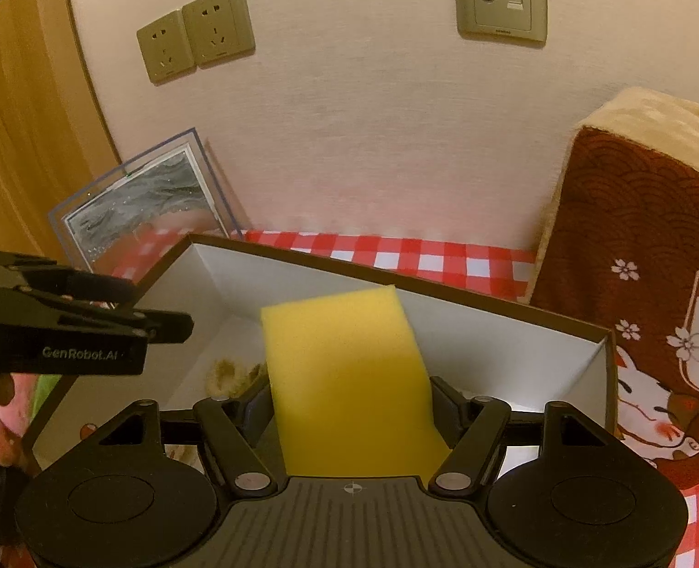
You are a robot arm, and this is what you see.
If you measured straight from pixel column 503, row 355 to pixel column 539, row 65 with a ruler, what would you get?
27.0 centimeters
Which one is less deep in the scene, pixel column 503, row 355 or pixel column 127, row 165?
pixel column 503, row 355
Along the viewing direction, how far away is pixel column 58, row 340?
8.9 centimeters
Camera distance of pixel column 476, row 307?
19.7 centimeters
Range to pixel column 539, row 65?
23.9 centimeters
